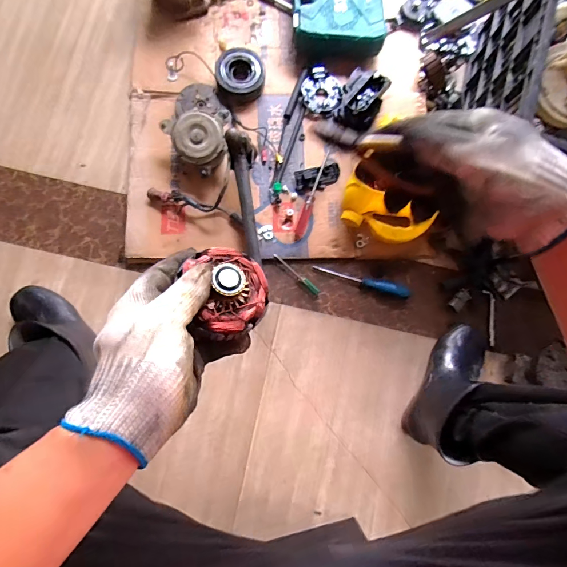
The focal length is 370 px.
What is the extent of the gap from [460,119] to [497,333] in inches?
24.71

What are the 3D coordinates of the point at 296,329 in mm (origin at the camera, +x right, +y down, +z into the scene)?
(26, 92, 743)

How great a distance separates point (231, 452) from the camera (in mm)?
699

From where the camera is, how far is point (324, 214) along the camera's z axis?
769 millimetres

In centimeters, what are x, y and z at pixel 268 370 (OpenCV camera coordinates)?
(-3.0, 17.0, 72.9)

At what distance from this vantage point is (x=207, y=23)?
844 millimetres

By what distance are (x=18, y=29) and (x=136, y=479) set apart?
102.7 centimetres

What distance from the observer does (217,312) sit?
29.2 centimetres

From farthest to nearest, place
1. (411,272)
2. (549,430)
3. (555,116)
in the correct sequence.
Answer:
(411,272) → (555,116) → (549,430)

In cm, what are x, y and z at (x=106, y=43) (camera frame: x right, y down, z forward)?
(-40.0, -54.2, 83.5)

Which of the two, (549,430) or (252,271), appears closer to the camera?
(252,271)

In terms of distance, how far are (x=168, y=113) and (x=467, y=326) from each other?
29.75 inches

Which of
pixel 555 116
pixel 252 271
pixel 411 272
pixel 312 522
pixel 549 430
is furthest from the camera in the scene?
pixel 411 272

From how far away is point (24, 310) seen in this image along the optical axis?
67.9 cm

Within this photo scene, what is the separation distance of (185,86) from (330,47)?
0.324 metres

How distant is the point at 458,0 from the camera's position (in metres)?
0.840

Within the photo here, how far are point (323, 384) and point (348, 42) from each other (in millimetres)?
717

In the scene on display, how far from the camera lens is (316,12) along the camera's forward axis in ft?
2.542

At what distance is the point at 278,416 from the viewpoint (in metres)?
0.719

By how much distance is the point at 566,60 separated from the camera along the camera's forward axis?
56.3cm

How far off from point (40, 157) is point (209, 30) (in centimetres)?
46.8

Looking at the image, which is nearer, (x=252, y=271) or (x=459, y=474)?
(x=252, y=271)
